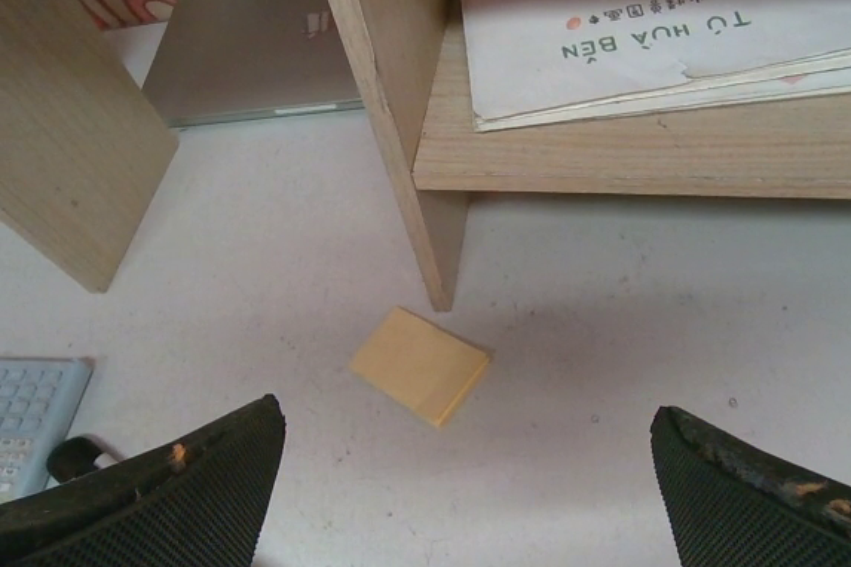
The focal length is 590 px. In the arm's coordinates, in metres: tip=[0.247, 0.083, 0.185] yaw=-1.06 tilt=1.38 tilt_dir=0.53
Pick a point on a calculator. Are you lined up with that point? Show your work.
Calculator: at (40, 389)
Where the gripper would land if it went straight down: (514, 547)
Error right in the image: about -0.292 m
Error up in the image: about 0.094 m
Image right, in the arm's axes = (cos(yaw), sin(yaw)) = (cos(-1.06), sin(-1.06)) = (0.489, -0.872)
Image up, in the arm's axes = (-sin(yaw), cos(yaw)) = (0.872, 0.489)
Move = error right * image right + error up * image up = -0.292 * (0.489, -0.872) + 0.094 * (0.872, 0.489) = (-0.061, 0.301) m
New position = tip + move = (0.247, 0.083) + (-0.061, 0.301) = (0.186, 0.384) m
Length of the move = sqrt((-0.061)^2 + 0.301^2) = 0.307 m
Lined up (within 0.02 m)? 0.307 >= 0.02, so no
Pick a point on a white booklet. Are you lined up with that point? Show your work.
White booklet: at (556, 51)
Where the gripper would land if it went straight down: (514, 547)
Error right in the image: about 0.034 m
Error up in the image: about 0.195 m
Image right, in the arm's axes = (cos(yaw), sin(yaw)) = (cos(-1.06), sin(-1.06)) = (0.489, -0.872)
Image up, in the arm's axes = (-sin(yaw), cos(yaw)) = (0.872, 0.489)
Move = error right * image right + error up * image up = 0.034 * (0.489, -0.872) + 0.195 * (0.872, 0.489) = (0.187, 0.066) m
New position = tip + move = (0.247, 0.083) + (0.187, 0.066) = (0.434, 0.149) m
Length of the move = sqrt(0.187^2 + 0.066^2) = 0.198 m
Lined up (within 0.02 m)? 0.198 >= 0.02, so no
